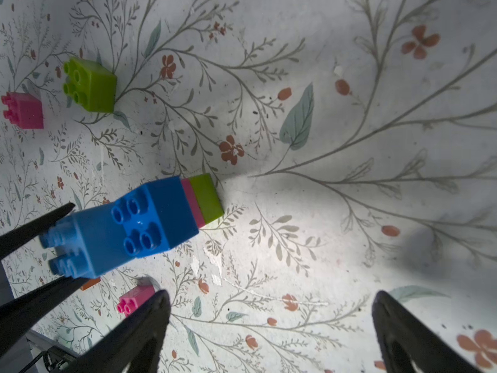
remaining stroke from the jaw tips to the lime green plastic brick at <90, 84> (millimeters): 119
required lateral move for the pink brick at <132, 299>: left
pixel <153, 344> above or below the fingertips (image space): below
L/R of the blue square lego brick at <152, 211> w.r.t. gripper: left
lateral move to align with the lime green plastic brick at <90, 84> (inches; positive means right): -6
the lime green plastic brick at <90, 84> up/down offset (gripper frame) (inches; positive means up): 3
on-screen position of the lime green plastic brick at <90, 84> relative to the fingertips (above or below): above
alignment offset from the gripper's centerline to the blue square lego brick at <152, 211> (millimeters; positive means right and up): (-57, 33)
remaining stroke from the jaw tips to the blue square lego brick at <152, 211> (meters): 0.02
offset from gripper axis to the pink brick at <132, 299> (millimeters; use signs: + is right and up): (-141, -101)
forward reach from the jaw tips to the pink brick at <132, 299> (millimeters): 72
